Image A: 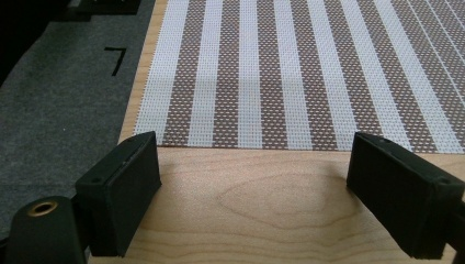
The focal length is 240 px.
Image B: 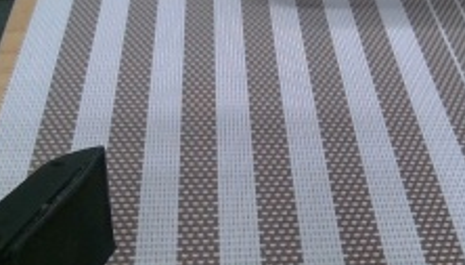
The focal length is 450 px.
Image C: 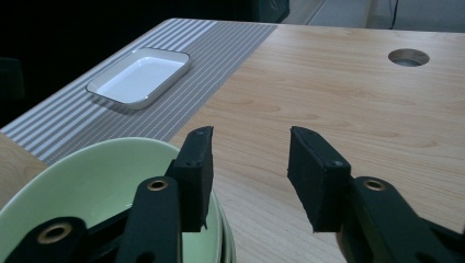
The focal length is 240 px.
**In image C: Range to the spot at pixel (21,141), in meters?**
0.363 m

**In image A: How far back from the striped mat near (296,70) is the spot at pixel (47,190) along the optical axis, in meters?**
0.622 m

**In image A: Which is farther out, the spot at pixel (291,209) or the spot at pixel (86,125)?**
The spot at pixel (86,125)

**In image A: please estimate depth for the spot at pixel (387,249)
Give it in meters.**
0.087 m

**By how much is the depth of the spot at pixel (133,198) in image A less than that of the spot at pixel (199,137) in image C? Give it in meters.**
0.023 m

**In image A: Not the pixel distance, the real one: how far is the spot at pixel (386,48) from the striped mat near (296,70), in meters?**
0.057 m

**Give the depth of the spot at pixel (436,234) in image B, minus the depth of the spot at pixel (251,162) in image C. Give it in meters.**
-0.137 m

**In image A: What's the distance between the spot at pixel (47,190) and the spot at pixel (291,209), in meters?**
0.910 m

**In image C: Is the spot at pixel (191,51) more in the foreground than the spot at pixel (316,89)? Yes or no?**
No

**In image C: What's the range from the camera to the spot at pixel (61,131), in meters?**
0.364 m

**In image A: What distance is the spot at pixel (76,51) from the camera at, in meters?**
1.041 m

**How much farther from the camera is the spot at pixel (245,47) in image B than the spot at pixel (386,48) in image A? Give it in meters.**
0.034 m

